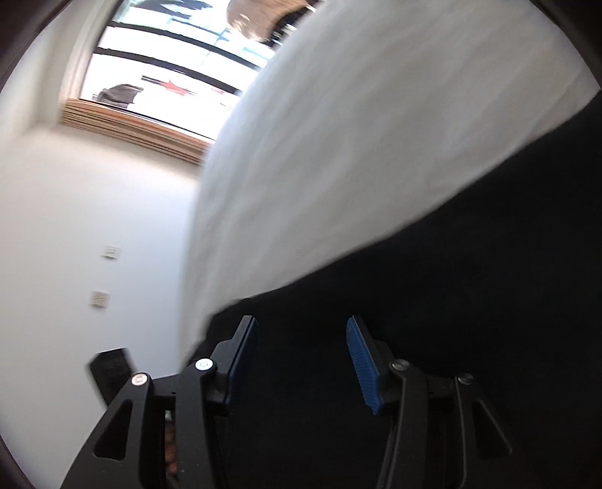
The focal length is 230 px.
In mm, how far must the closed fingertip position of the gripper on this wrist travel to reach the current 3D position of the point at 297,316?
26

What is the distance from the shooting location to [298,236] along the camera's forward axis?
8.15 inches

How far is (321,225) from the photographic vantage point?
0.19 meters

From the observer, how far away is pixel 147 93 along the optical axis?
5.805 ft

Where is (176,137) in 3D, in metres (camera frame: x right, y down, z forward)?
(-1.148, -1.112, 1.717)

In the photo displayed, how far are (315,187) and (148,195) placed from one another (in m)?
1.76

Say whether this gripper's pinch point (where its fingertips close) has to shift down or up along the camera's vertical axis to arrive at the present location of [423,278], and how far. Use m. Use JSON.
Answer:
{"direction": "up", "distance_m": 0.026}

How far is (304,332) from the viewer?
15.1 cm

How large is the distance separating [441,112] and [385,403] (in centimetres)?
17.1

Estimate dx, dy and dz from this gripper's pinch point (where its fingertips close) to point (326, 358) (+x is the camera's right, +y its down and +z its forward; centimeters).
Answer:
(1.5, 2.8, 0.9)

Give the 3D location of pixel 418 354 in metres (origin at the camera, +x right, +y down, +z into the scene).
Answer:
(0.060, 0.049, 0.100)

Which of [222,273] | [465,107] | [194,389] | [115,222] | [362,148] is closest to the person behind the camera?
[194,389]

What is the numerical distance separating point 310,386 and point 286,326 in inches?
1.82

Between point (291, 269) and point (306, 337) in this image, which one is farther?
point (291, 269)

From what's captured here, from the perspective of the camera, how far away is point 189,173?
187.5cm

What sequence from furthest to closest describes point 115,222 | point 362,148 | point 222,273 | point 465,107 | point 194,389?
point 115,222, point 222,273, point 362,148, point 465,107, point 194,389

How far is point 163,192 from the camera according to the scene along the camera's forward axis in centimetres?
156.6

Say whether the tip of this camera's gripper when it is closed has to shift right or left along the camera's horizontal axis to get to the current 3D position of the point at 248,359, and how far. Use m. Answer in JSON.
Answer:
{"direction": "left", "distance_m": 0.026}

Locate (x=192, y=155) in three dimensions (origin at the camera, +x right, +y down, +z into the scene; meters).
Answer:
(-1.041, -0.988, 1.912)

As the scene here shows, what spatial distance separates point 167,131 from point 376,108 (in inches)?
86.50

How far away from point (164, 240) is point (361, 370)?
1.62 m

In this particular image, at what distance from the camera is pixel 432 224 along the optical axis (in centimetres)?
11.0

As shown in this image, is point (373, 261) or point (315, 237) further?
point (315, 237)

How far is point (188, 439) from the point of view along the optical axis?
0.04 m

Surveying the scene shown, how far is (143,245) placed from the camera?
4.097 ft

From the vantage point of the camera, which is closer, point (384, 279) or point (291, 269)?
point (384, 279)

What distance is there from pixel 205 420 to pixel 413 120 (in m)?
0.20
